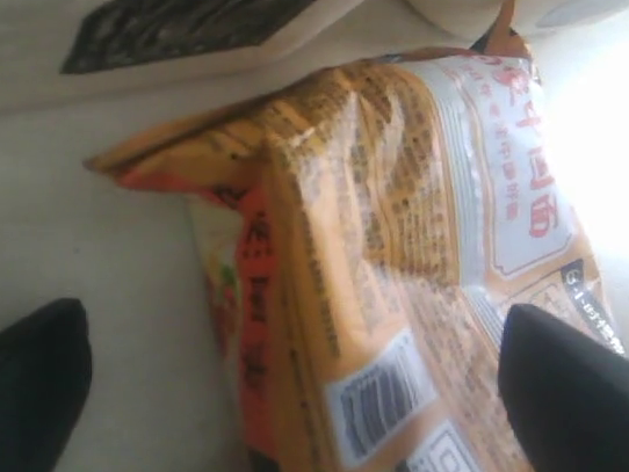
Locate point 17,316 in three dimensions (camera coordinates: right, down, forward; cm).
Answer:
(-6.7, 1.8, 13.2)

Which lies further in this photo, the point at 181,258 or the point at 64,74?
the point at 181,258

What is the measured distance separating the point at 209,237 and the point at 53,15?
7.6 centimetres

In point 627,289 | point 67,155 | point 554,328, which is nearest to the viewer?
point 554,328

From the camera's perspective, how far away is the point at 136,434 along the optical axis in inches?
5.50

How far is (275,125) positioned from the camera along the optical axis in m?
0.12

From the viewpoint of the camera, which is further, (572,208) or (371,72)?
(572,208)

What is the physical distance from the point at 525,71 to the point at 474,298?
0.08m

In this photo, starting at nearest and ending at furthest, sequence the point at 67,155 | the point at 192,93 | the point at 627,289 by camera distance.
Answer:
the point at 67,155, the point at 192,93, the point at 627,289

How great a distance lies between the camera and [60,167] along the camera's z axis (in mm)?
142

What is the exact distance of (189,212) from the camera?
0.16m

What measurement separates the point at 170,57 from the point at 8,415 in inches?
3.30

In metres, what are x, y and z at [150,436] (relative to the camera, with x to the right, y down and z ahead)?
(-0.040, 0.049, 0.141)

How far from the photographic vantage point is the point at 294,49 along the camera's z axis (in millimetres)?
170

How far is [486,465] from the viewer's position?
0.13 metres

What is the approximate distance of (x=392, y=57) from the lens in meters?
0.16

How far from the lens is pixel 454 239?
14.9cm

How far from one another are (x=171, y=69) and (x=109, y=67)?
0.02 metres

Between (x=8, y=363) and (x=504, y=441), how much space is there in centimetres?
10.5

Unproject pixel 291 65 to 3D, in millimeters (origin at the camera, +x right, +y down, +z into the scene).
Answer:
(-7, -56, 186)

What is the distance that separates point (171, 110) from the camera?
0.16 meters

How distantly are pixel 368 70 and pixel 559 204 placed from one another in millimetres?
75

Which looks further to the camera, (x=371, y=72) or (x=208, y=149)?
(x=371, y=72)
